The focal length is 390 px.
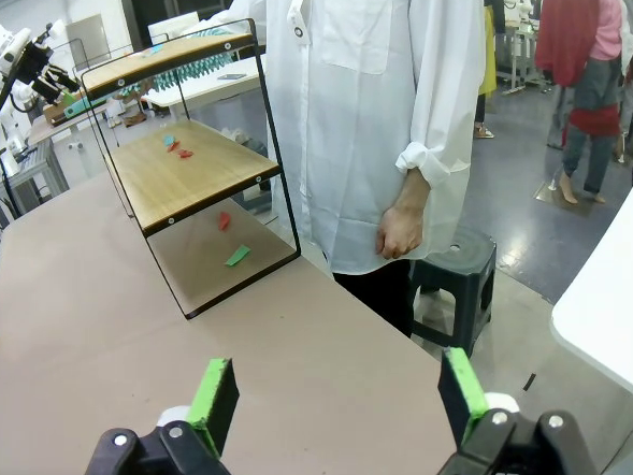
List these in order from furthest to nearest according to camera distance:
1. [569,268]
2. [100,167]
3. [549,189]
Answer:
[100,167] > [549,189] > [569,268]

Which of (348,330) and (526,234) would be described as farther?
(526,234)

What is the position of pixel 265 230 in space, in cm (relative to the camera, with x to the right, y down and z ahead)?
(-9.1, -1.3, 69.4)

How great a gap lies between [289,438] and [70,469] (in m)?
0.285

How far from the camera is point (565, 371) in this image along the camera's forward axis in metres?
1.162

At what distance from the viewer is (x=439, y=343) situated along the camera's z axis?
1.371 metres

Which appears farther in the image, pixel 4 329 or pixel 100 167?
pixel 100 167

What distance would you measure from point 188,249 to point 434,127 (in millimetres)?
475

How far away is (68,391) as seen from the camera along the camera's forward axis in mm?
442

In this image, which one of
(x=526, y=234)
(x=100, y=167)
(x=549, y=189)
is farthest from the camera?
(x=100, y=167)

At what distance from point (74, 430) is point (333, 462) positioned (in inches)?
13.35

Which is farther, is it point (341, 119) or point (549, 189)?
point (549, 189)

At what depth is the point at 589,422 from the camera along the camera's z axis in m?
0.970

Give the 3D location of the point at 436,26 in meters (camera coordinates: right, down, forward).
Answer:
(0.178, -0.317, 0.501)

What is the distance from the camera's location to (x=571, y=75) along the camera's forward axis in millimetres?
1647

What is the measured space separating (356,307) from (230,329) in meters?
0.174

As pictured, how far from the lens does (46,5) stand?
3.712 m

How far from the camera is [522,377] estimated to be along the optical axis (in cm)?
119.6

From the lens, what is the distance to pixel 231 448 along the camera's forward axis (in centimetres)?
36.8

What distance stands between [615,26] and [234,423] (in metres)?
2.256

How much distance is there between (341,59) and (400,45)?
0.103 m

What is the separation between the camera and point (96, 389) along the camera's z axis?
17.48 inches

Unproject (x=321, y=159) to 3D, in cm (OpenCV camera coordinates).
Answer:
(1.0, -15.0, 73.6)
